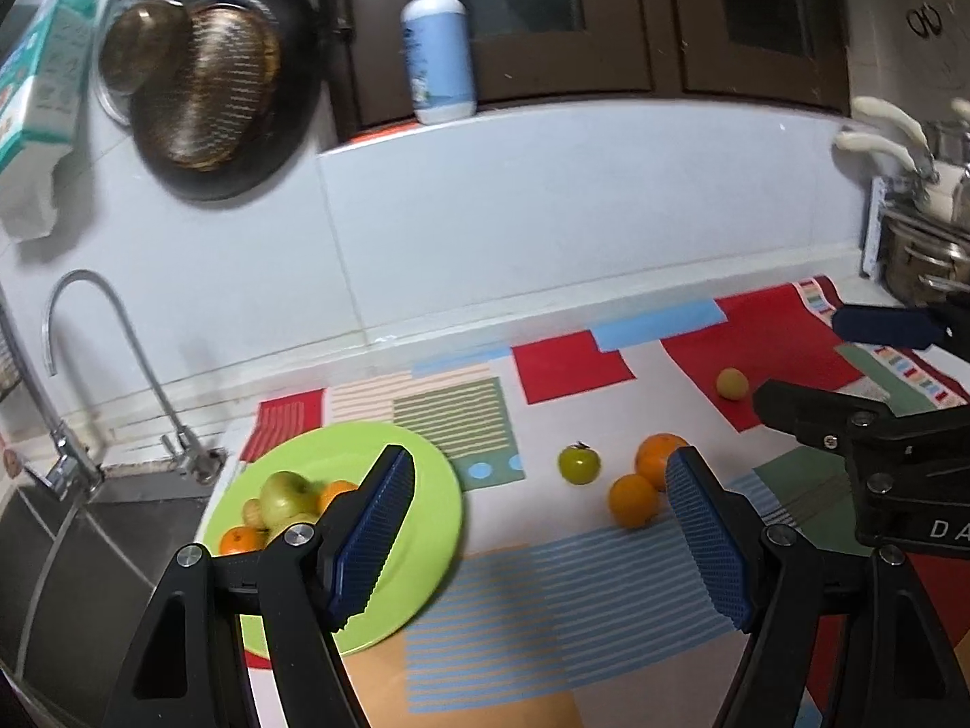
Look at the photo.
Of the small yellow fruit and the green apple, the lower depth value goes to the green apple.
The estimated width of the green tomato is 3 centimetres.
The z-distance from the camera to the lime-green plate is 28 centimetres.
From the look of it, the green tomato is 28 centimetres from the camera.
Measured in 3D, the distance from the small yellow fruit at (732, 383) to the green apple at (290, 492) is 36 centimetres.
